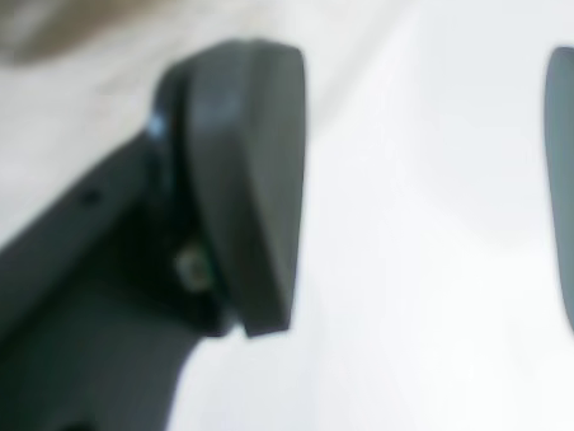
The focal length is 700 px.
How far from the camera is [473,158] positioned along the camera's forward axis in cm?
18.8

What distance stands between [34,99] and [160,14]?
0.037 metres

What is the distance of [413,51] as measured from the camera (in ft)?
0.616

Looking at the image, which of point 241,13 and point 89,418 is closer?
point 89,418

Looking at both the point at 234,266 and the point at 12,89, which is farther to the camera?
the point at 12,89

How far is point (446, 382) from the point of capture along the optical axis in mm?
187

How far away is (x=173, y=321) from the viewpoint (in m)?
0.097

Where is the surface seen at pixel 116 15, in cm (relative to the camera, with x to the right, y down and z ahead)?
(-4.3, -5.1, 18.6)

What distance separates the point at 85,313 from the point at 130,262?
10 mm

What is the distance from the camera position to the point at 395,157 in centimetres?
18.7

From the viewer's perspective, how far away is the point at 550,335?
0.620 feet

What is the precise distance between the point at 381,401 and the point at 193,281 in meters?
0.107

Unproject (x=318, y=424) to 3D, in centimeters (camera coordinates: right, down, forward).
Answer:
(0.9, 5.3, 18.6)

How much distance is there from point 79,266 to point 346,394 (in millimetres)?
122

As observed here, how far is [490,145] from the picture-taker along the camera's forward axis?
18.9 cm

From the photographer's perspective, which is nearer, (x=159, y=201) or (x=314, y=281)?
(x=159, y=201)

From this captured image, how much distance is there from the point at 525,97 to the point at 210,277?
0.424 ft

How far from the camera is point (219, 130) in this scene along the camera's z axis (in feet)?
0.281

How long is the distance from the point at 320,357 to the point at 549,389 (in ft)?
0.212

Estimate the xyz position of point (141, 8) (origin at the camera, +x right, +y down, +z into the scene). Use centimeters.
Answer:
(-3.6, -5.4, 18.6)

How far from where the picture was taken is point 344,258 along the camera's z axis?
186mm
